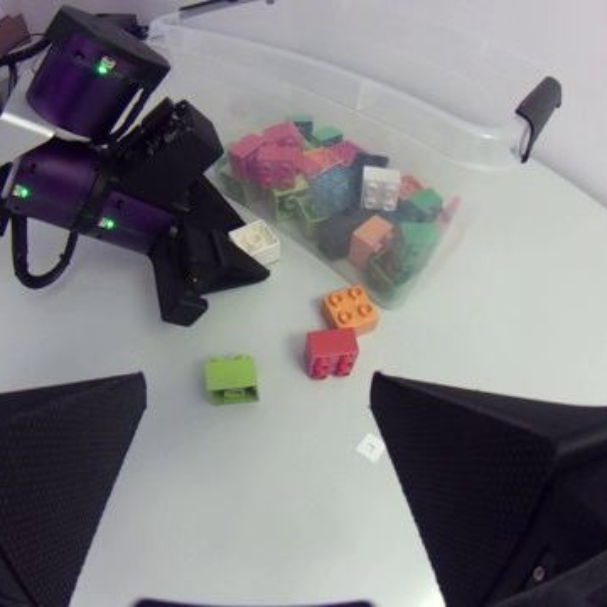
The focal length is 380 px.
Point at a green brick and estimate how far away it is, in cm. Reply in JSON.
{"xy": [230, 378], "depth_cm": 22.9}
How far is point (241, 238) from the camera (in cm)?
31.4
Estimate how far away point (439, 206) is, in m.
0.181
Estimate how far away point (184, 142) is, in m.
0.199
